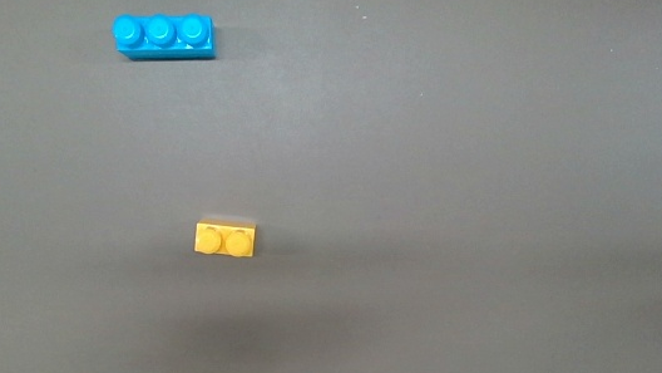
### Is the yellow block at (x=227, y=237) broader than 0.02 meters?
1: Yes
2: No
1: Yes

### Should the yellow block at (x=227, y=237) go down or up in the frame in order to reach the blue three-stud brick at (x=144, y=37)?
1: down
2: up
2: up

### which way must the yellow block at (x=227, y=237) travel sideways to end up centred in the photo?
1: right
2: left
1: right

